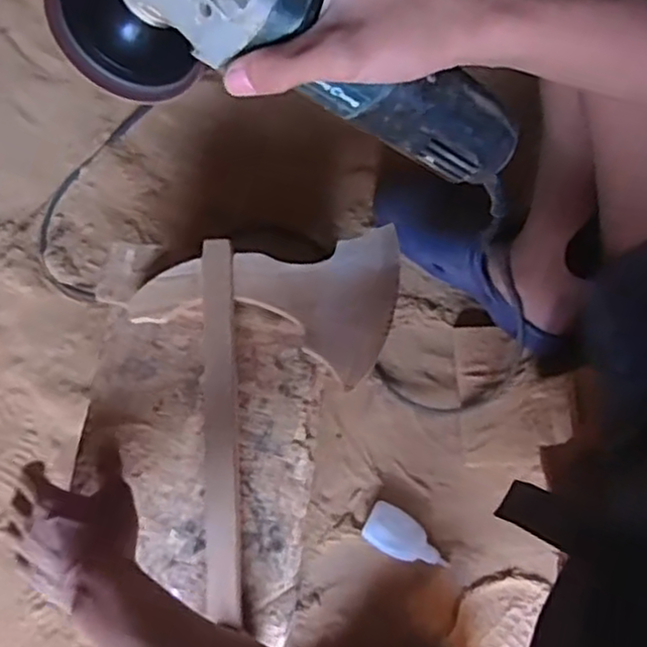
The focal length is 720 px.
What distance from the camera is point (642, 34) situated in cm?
35.1

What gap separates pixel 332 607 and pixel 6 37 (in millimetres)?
786

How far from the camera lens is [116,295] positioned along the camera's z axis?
65.8cm

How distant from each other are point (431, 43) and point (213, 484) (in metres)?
0.430

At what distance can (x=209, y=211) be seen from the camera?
2.867 feet

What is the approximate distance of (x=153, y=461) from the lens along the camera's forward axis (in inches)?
25.48

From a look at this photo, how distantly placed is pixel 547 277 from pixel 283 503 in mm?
322

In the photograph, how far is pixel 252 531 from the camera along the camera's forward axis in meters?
0.629

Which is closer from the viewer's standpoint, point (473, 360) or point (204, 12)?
point (204, 12)

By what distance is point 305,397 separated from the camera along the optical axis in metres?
0.652

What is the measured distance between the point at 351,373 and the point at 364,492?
21.3cm

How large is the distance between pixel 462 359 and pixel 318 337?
23.0 centimetres

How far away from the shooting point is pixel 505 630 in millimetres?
767

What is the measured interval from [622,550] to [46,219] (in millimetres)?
705

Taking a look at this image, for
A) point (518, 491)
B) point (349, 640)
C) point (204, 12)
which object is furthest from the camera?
point (349, 640)

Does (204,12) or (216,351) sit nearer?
(204,12)

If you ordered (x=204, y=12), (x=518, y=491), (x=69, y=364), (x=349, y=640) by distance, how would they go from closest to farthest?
(x=204, y=12) → (x=518, y=491) → (x=349, y=640) → (x=69, y=364)

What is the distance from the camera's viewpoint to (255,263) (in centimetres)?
64.4

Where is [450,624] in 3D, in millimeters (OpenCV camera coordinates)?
(130, 309, 777)

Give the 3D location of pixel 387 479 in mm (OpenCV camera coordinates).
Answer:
(68, 167, 795)

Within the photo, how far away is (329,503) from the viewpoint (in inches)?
31.00

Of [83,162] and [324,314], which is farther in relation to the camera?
[83,162]

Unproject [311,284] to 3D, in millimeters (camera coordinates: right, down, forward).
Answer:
(-11, -36, 646)
